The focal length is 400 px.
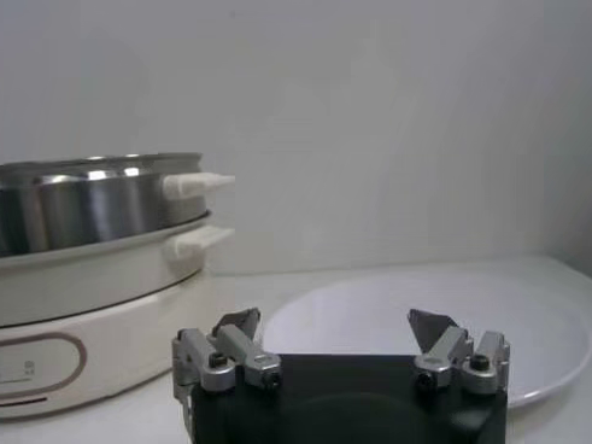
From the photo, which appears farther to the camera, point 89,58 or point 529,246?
point 89,58

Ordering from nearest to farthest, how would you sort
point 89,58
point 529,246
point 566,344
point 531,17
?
1. point 566,344
2. point 531,17
3. point 529,246
4. point 89,58

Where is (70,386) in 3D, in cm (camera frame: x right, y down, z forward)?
(-19.5, 14.3, 35.0)

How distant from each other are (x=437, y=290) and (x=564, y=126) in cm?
37.3

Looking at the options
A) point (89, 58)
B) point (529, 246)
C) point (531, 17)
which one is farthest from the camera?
point (89, 58)

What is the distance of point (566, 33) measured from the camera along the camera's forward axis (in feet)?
1.973

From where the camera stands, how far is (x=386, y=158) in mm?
683

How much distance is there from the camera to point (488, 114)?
643 mm

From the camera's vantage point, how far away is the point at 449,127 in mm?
657

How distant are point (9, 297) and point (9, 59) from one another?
2.097 ft

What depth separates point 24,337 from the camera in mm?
342

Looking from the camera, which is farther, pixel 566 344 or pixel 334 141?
pixel 334 141

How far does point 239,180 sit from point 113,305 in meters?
0.403

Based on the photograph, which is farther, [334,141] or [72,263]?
[334,141]

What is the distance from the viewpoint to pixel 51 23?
73.8cm

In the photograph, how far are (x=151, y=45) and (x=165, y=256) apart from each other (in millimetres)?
491

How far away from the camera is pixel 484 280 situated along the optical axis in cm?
55.4

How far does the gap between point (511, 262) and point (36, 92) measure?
3.009 ft

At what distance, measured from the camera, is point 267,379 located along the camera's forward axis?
0.464ft

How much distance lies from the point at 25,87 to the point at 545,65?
929 mm

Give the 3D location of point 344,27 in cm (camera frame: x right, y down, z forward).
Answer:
(8.1, -32.5, 65.5)

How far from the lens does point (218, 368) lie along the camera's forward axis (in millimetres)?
145

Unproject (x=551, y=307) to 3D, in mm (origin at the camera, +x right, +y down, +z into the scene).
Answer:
(263, 88, 390)
